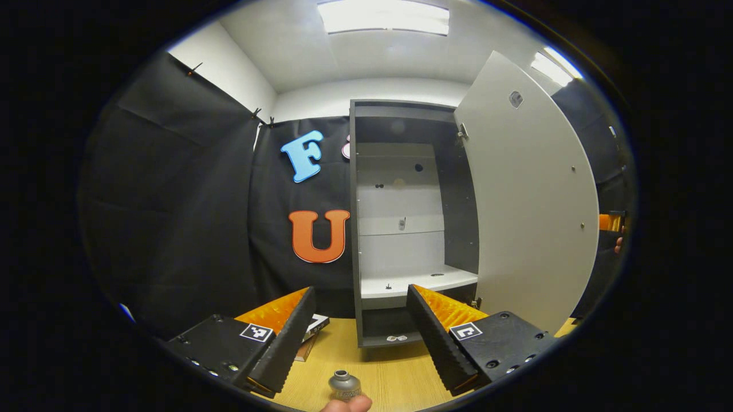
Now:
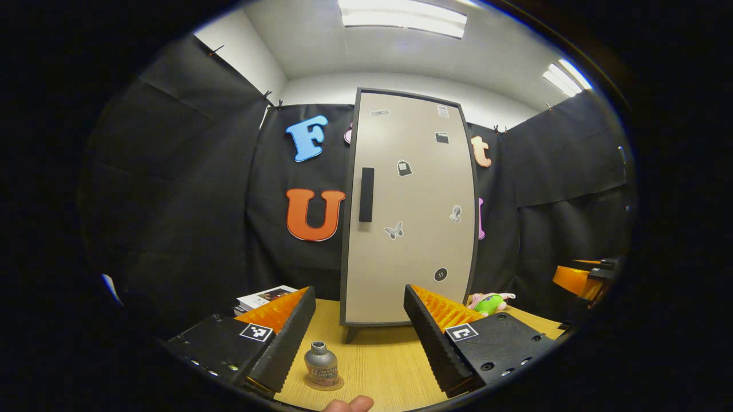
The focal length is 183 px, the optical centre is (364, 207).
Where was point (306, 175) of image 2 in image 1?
[307, 195]
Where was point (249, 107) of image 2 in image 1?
[240, 127]
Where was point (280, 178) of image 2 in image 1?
[280, 200]
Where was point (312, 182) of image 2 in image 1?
[314, 202]
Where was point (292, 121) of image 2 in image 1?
[286, 139]
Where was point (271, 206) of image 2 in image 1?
[274, 230]
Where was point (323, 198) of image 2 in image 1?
[327, 219]
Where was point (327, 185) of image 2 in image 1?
[330, 204]
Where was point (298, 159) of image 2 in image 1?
[296, 179]
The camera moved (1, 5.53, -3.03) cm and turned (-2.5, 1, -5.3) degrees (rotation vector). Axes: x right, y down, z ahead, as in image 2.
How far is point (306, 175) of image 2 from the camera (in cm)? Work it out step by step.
Same point in image 1: (307, 195)
Lens distortion: small
Corrected for the turn = (307, 195) rotated by (2.5, -1, 5.3) degrees = (305, 181)
Parallax in y = 181 - 175 = 6 px, too small to triangulate
Estimated depth ≈ 94.0 cm
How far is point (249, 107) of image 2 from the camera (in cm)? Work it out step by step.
Same point in image 1: (240, 127)
Lens distortion: too large to triangulate
Estimated depth ≈ 80.8 cm
